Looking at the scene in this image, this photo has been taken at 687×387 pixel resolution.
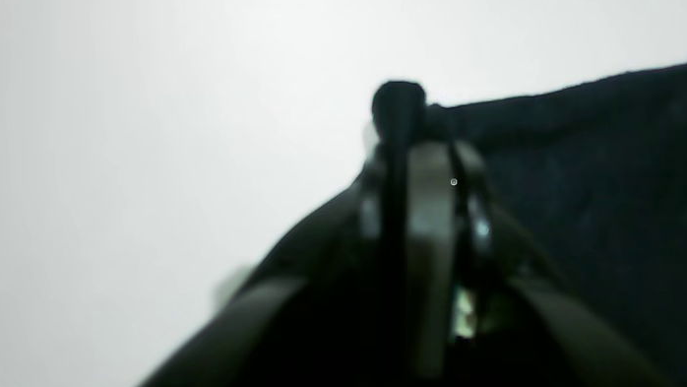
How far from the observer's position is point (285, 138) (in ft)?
0.444

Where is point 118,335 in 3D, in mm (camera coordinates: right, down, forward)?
(-52, 34, 132)

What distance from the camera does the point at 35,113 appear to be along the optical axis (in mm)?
143

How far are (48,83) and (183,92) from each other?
33mm

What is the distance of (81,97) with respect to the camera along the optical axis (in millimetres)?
142

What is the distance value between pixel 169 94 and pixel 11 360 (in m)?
0.073

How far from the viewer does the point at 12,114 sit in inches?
5.65

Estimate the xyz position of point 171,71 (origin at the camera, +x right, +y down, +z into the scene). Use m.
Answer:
(-0.041, -0.030, 0.141)

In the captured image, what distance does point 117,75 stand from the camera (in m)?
0.142

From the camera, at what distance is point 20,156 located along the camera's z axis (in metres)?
0.141

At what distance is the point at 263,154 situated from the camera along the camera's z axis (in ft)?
0.444

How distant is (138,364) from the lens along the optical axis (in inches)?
5.12

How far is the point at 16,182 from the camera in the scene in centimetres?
14.1

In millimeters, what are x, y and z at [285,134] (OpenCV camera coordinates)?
(-13, -14, 136)
